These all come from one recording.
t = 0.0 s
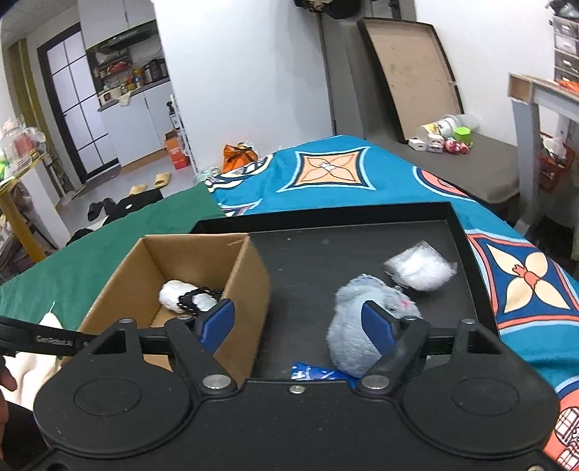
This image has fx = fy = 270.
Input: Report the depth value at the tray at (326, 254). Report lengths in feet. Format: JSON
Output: {"value_ft": 1.2}
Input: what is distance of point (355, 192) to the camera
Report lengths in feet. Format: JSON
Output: {"value_ft": 1.6}
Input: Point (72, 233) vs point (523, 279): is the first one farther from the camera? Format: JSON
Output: {"value": true}
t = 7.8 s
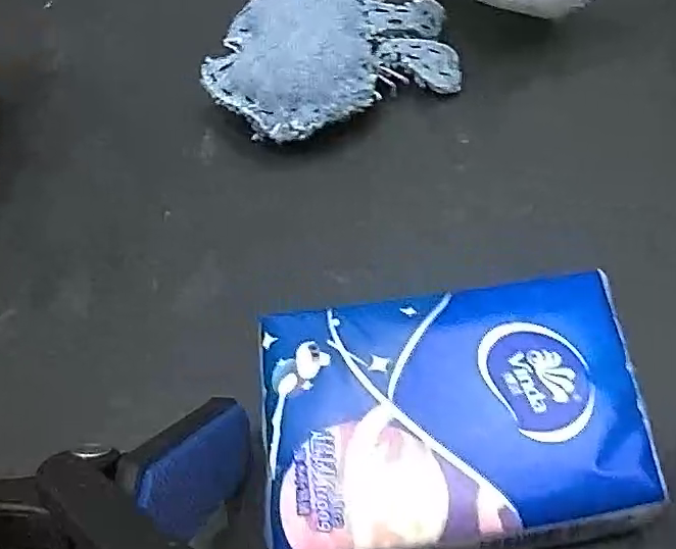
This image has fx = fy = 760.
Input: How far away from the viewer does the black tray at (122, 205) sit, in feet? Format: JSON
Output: {"value_ft": 0.7}
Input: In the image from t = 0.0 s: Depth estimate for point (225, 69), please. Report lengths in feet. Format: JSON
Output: {"value_ft": 4.1}
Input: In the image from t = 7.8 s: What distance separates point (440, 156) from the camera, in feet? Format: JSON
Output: {"value_ft": 0.6}
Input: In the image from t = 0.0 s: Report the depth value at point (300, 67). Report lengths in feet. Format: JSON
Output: {"value_ft": 4.5}
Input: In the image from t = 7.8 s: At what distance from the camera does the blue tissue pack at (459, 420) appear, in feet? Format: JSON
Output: {"value_ft": 0.4}
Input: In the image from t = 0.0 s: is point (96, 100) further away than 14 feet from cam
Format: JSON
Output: {"value": false}
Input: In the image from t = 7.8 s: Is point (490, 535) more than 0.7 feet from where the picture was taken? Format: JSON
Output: {"value": false}
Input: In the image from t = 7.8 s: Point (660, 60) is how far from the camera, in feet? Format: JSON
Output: {"value_ft": 0.7}
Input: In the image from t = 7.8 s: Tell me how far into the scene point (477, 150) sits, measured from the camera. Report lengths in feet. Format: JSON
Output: {"value_ft": 0.6}
